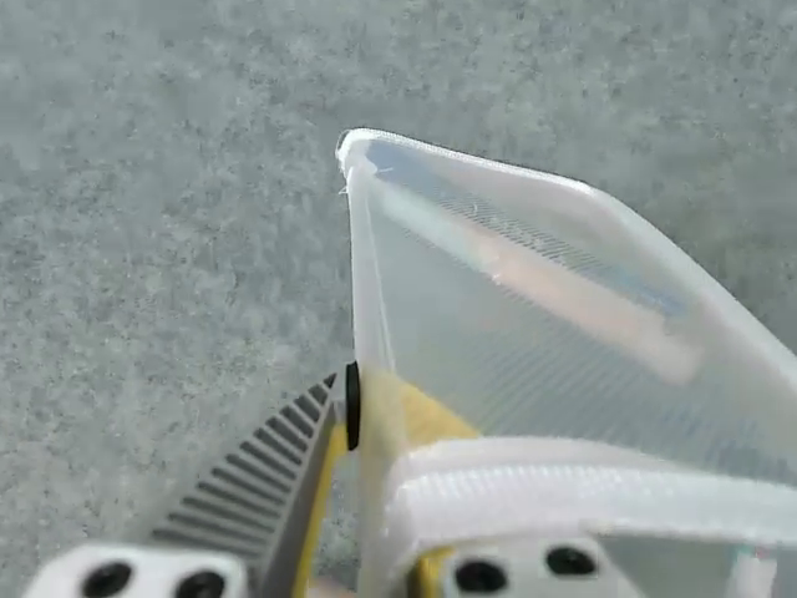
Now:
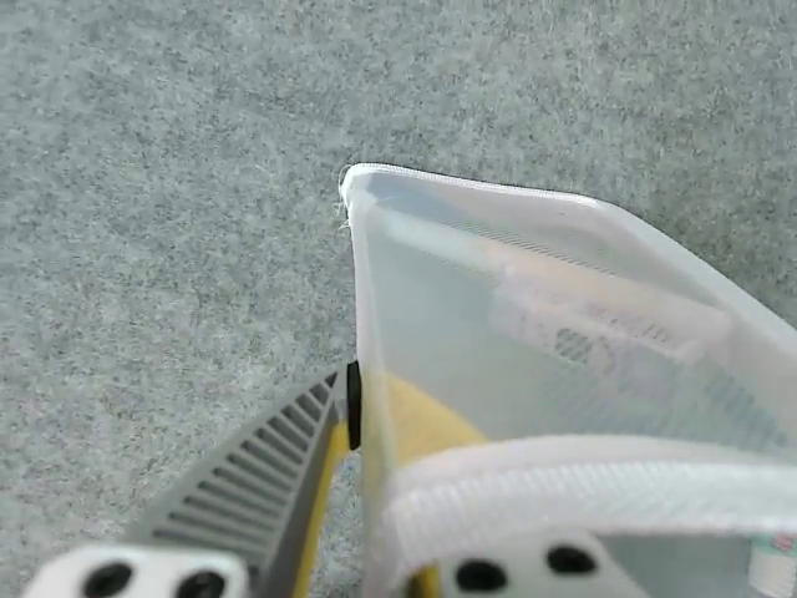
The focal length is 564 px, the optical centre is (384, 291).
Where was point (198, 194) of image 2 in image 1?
[244, 185]
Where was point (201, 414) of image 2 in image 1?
[225, 384]
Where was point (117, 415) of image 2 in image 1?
[148, 379]
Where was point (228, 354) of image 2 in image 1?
[256, 330]
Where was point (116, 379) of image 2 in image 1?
[151, 345]
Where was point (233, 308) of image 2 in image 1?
[264, 288]
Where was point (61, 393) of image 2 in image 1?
[99, 354]
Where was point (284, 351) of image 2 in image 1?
[307, 332]
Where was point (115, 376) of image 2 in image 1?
[150, 343]
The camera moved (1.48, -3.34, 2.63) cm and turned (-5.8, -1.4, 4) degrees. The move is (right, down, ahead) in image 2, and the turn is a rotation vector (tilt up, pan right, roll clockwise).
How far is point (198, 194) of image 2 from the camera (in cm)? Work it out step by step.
Same point in image 1: (244, 185)
Lens distortion: small
Corrected for the turn = (244, 185) rotated by (5.8, 1.4, -4) degrees = (246, 135)
Shift in y = 135 - 194 = -59 px
Pixels from centre = 135 - 291 = -156 px
Depth = (focal length · move down - pixels from centre · move ahead) / shift = (564 · (-3.34) - (-156) · 2.63) / (-59) = (-1883.76 - (-410.28)) / (-59) = -1473.48 / (-59) = 25.0 cm
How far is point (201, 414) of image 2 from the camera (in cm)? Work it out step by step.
Same point in image 1: (225, 384)
Lens distortion: small
Corrected for the turn = (225, 384) rotated by (5.8, 1.4, -4) degrees = (246, 336)
Shift in y = 336 - 414 = -78 px
Pixels from centre = 336 - 291 = 45 px
Depth = (focal length · move down - pixels from centre · move ahead) / shift = (564 · (-3.34) - 45 · 2.63) / (-78) = (-1883.76 - 118.35) / (-78) = -2002.11 / (-78) = 25.7 cm
